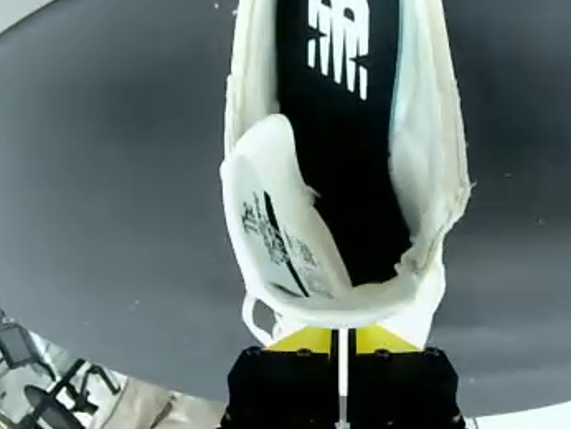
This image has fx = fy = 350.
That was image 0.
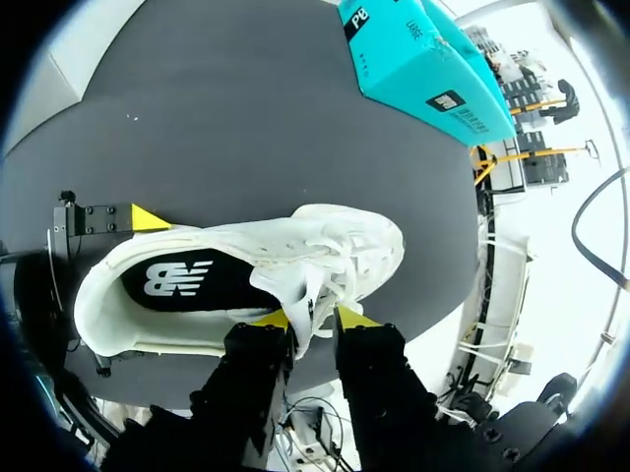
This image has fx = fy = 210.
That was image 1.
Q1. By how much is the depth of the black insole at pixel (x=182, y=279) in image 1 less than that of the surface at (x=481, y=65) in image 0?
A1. 3.0cm.

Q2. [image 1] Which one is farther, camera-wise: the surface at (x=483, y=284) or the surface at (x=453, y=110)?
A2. The surface at (x=483, y=284).

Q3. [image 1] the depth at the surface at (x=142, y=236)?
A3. About 11.4cm.

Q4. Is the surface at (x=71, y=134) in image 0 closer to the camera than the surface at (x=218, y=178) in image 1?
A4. No.

